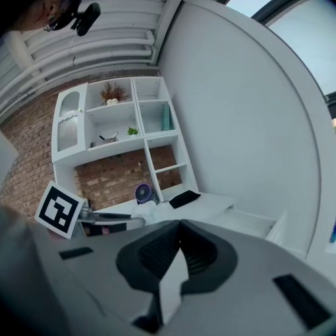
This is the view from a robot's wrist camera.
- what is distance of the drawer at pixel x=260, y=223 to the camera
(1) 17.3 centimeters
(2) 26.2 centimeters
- (2) 26.2 centimeters
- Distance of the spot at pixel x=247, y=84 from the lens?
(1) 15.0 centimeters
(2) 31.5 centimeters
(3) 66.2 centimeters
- (2) 31.5 centimeters
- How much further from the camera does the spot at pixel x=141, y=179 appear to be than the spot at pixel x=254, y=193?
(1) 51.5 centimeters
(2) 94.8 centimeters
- (1) 51.5 centimeters
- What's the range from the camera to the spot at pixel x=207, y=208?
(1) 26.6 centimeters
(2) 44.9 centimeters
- (2) 44.9 centimeters
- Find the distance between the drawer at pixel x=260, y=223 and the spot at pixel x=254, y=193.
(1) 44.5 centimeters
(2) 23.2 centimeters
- (2) 23.2 centimeters
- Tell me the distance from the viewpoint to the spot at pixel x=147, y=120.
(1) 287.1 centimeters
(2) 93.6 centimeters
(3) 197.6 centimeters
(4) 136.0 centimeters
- (2) 93.6 centimeters
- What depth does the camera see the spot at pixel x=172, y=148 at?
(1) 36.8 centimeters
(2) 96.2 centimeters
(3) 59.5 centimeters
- (2) 96.2 centimeters
